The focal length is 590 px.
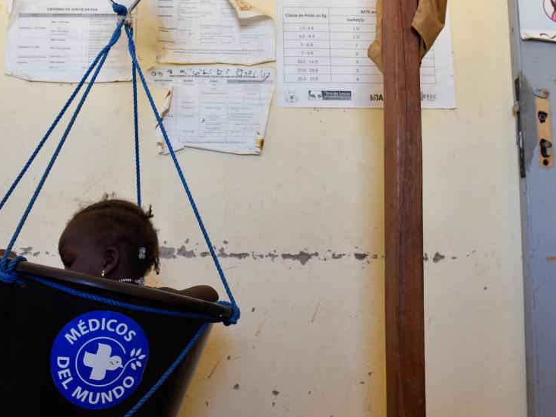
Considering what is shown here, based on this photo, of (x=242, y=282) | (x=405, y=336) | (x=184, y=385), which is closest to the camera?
(x=184, y=385)

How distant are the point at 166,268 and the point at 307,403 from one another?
42 centimetres

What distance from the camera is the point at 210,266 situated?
1311 mm

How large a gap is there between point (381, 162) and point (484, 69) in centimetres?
34

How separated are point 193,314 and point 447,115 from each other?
84 cm

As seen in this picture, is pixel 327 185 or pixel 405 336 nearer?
pixel 405 336

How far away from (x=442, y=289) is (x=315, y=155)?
0.41 m

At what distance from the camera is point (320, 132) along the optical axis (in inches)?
53.6

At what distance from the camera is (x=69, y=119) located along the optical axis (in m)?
1.31

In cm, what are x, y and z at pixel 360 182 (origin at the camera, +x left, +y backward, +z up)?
(-19, -136, 6)

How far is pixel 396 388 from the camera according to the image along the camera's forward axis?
1118mm

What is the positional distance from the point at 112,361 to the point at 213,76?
75 cm

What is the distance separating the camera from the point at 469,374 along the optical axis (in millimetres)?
1348

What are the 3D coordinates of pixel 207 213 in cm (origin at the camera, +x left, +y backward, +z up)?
(16, -133, -1)

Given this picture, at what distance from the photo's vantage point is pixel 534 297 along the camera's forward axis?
1344 millimetres

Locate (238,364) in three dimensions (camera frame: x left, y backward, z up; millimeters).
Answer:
(87, -1310, -338)

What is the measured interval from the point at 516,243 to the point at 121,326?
95cm

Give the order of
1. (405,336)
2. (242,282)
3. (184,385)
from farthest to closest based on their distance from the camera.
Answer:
1. (242,282)
2. (405,336)
3. (184,385)

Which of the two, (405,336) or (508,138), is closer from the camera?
(405,336)

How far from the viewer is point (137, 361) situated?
81 centimetres

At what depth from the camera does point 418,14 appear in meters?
1.13

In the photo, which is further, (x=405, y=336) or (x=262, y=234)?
(x=262, y=234)

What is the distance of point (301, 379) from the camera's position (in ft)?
4.32
